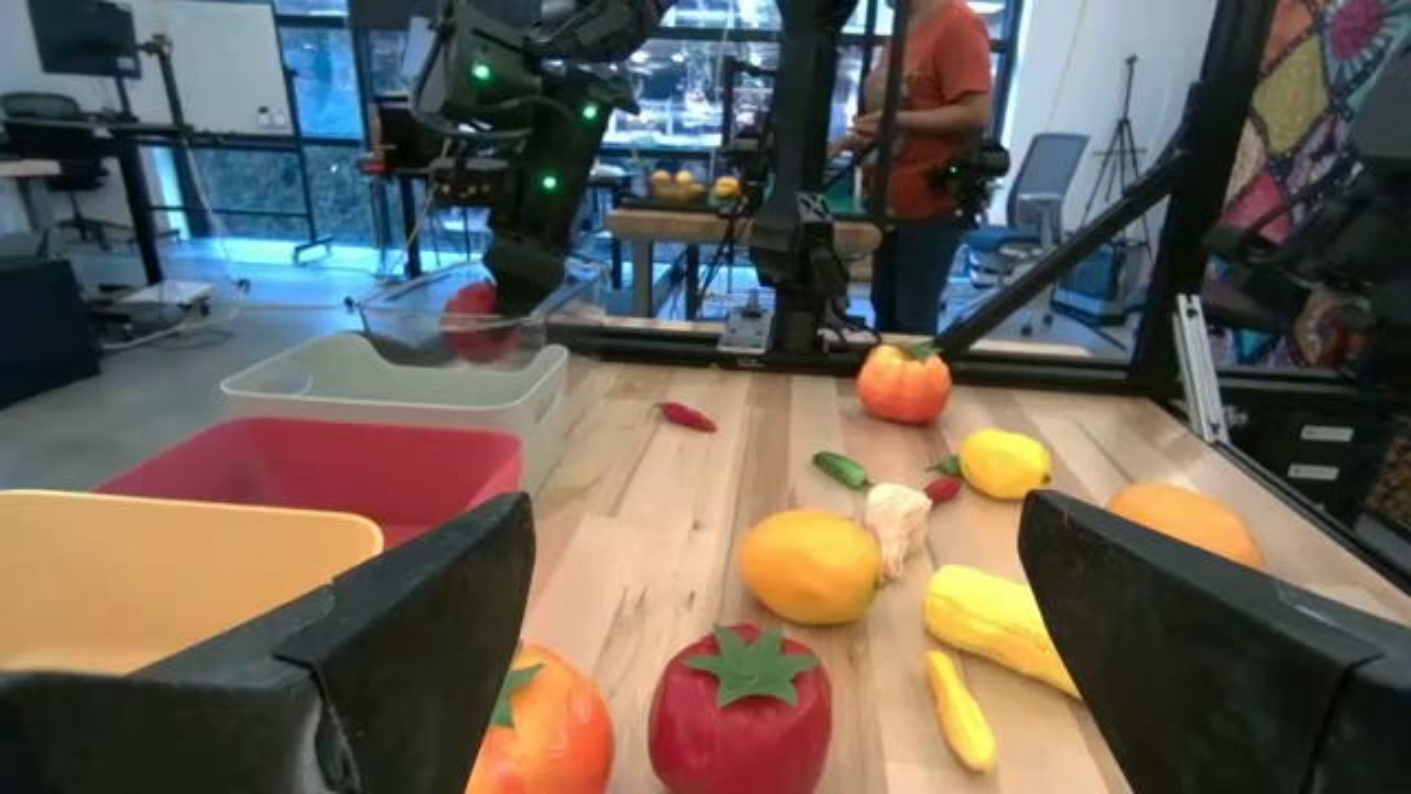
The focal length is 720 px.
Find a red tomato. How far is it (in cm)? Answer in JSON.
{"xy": [746, 748], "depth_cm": 23.0}
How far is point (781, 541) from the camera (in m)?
0.362
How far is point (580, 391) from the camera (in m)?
0.686
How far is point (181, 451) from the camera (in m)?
0.388
